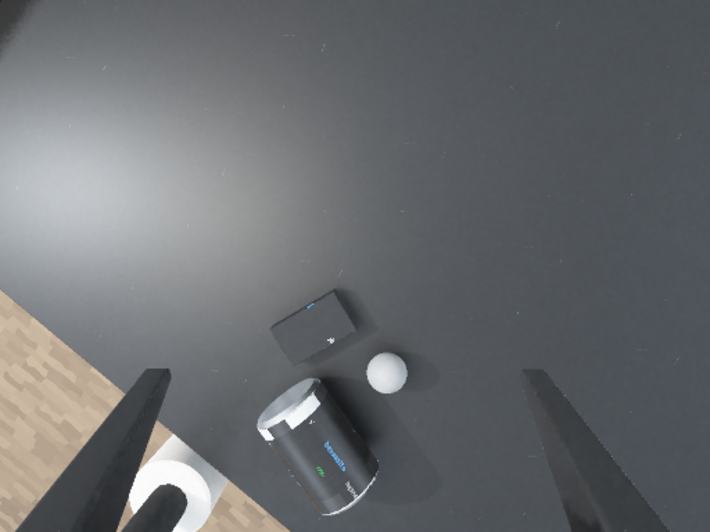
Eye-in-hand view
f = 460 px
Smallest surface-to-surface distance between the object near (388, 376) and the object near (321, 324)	3.2 cm
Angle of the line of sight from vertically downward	8°
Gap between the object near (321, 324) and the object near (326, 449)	1.9 cm
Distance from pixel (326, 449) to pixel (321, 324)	11.5 cm
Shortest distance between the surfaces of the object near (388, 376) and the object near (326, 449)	3.9 cm
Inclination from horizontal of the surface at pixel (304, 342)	0°
